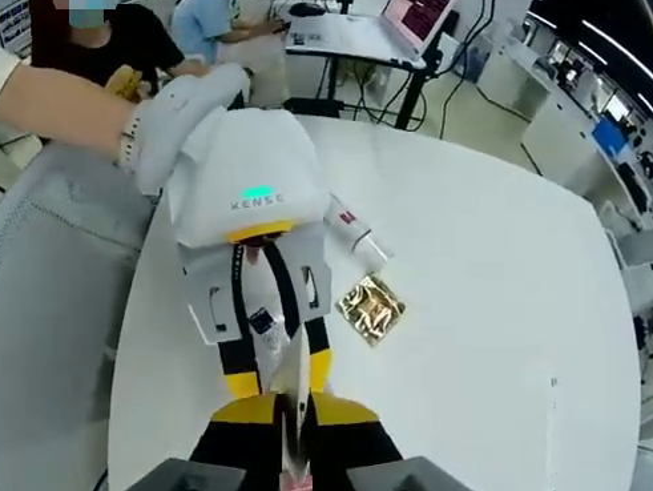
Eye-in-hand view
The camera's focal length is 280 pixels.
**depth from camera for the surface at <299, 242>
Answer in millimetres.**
Around 165 millimetres.

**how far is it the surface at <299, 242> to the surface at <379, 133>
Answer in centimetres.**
Around 40.1 centimetres.

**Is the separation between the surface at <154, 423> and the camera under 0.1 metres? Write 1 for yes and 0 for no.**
0

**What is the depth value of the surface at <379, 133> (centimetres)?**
Around 48.8 centimetres.

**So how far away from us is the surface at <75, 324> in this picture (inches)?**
Around 8.4 inches.

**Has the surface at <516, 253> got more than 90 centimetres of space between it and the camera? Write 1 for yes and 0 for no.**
0

